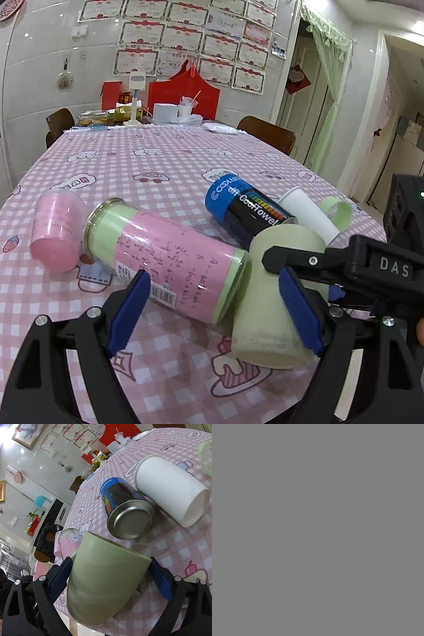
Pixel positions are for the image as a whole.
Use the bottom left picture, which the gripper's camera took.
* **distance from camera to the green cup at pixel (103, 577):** 75 millimetres
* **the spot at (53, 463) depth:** 1016 millimetres
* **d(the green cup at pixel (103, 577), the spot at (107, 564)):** 12 millimetres
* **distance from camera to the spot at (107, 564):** 74 millimetres
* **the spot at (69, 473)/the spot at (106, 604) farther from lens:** The spot at (69, 473)
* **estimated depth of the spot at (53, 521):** 1237 millimetres
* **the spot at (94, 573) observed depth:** 77 millimetres
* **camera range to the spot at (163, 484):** 85 millimetres
